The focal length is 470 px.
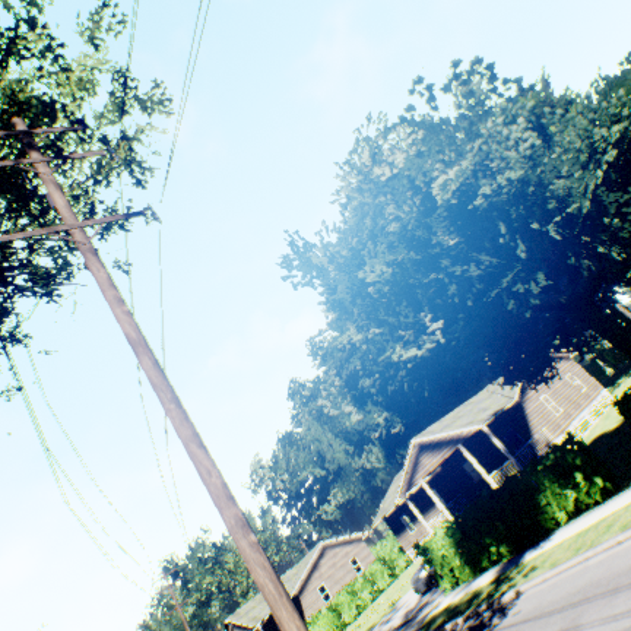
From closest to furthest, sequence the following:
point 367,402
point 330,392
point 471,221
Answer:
point 471,221
point 367,402
point 330,392

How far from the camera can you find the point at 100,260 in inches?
249

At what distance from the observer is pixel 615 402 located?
15.2 meters

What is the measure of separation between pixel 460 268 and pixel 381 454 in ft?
172

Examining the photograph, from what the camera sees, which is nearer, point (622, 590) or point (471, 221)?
point (622, 590)

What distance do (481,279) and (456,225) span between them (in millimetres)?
1833

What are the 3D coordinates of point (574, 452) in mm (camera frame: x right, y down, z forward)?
(8770, 4488, 16716)

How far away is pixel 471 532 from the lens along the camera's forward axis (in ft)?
66.9

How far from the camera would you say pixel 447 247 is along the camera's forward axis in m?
14.6

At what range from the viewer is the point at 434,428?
114 ft

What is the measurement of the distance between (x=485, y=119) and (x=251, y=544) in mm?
14431

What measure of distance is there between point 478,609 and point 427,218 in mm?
12653

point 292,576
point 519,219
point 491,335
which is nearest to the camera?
point 519,219

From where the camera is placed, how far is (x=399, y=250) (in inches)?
612

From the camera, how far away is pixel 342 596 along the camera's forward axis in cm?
4183

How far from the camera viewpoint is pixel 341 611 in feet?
134

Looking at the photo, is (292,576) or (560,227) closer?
(560,227)

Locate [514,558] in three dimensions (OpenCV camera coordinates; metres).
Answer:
(7.23, 8.69, 18.28)

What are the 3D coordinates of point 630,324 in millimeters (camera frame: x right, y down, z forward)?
(36794, 684, 56401)

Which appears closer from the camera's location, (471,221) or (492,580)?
(471,221)

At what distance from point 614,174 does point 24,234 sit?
14.7 metres

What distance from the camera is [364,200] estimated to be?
52.3 feet

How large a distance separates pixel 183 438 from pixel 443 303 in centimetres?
1165
